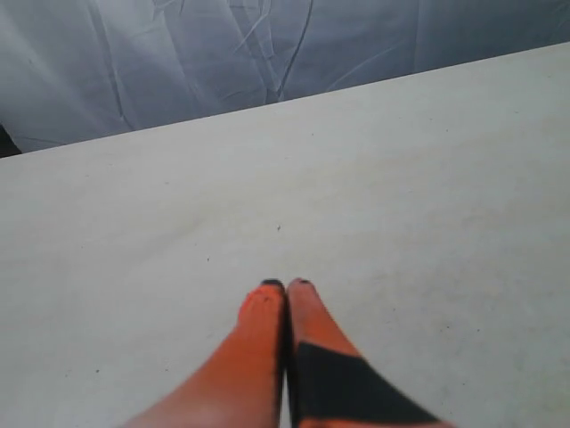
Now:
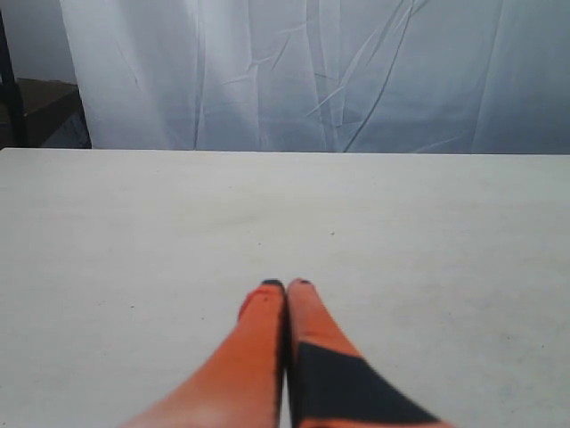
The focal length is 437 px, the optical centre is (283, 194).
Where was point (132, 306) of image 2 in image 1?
[98, 369]
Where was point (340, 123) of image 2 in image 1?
[272, 54]
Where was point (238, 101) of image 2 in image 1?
[153, 54]
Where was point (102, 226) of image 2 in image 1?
[46, 269]
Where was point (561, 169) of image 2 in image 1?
[504, 78]
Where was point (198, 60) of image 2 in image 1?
[92, 19]
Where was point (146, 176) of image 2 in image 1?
[76, 185]
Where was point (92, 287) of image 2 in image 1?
[54, 354]
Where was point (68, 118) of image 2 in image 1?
out of view
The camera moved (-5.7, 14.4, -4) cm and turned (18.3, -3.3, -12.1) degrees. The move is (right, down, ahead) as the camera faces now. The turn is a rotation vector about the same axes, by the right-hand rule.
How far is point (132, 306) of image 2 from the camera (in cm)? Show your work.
In image 1: (98, 369)
Lens distortion: small
Without the rotation = (98, 369) rotated by (-18.3, 3.3, 12.1) degrees = (42, 500)
Shift in y = 500 - 306 = 194 px
Pixels from centre = 500 - 194 = 306 px
Depth = (focal length · move down - pixels from centre · move ahead) / shift = (437 · 14.4 - 306 · (-4)) / 194 = (6292.8 - (-1224)) / 194 = 7516.8 / 194 = 38.7 cm
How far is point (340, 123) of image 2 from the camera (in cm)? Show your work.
In image 1: (272, 54)
Lens distortion: small
Without the rotation = (272, 54) rotated by (-18.3, 3.3, 12.1) degrees = (311, 200)
Shift in y = 200 - 123 = 77 px
Pixels from centre = 200 - 194 = 6 px
Depth = (focal length · move down - pixels from centre · move ahead) / shift = (437 · 14.4 - 6 · (-4)) / 77 = (6292.8 - (-24)) / 77 = 6316.8 / 77 = 82.0 cm
